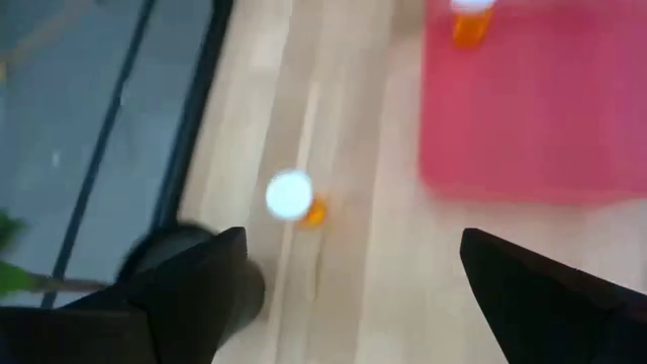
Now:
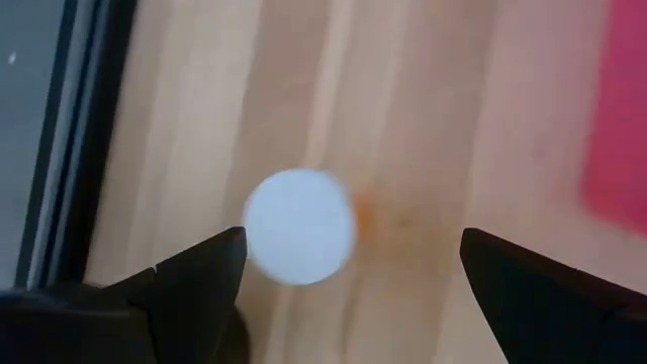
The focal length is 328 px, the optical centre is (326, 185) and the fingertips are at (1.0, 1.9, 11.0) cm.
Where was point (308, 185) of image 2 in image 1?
[296, 181]
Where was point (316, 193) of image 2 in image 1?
[299, 184]
